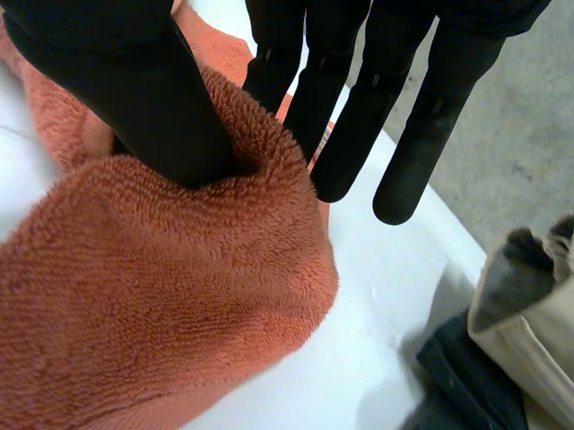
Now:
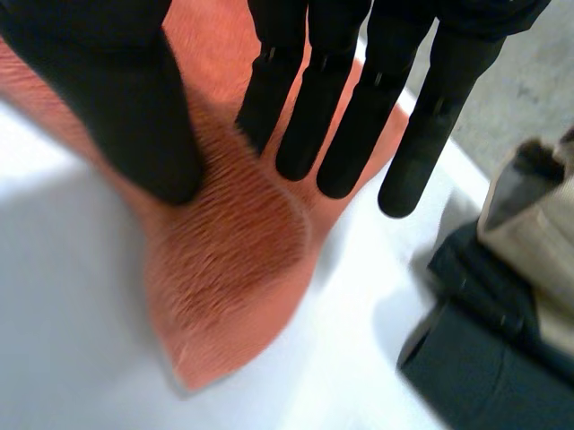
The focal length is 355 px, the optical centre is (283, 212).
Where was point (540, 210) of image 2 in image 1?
[525, 321]
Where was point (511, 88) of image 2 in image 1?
[506, 164]
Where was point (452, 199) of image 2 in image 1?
[445, 275]
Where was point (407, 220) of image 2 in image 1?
[399, 301]
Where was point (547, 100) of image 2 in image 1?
[540, 179]
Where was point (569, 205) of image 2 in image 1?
[556, 319]
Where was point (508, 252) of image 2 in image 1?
[496, 354]
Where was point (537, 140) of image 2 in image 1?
[527, 231]
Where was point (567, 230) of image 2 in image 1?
[555, 344]
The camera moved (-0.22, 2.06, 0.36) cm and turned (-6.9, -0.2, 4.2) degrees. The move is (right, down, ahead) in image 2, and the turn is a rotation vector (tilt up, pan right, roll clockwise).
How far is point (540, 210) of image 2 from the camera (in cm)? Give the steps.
Same point in image 1: (525, 321)
Lens distortion: small
Corrected for the turn = (525, 321) rotated by (6.9, 0.2, -4.2) degrees = (526, 259)
Parallax in y = 259 - 210 = 49 px
Pixels from centre = 259 - 212 = 47 px
Depth = (focal length · move down - pixels from centre · move ahead) / parallax = (355 · 2.06 - 47 · 0.36) / 49 = (731.3 - 16.92) / 49 = 714.38 / 49 = 14.6 cm
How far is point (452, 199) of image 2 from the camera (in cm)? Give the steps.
Same point in image 1: (445, 275)
Lens distortion: small
Corrected for the turn = (445, 275) rotated by (6.9, 0.2, -4.2) degrees = (447, 220)
Parallax in y = 220 - 199 = 21 px
Pixels from centre = 220 - 212 = 8 px
Depth = (focal length · move down - pixels from centre · move ahead) / parallax = (355 · 2.06 - 8 · 0.36) / 21 = (731.3 - 2.88) / 21 = 728.42 / 21 = 34.7 cm
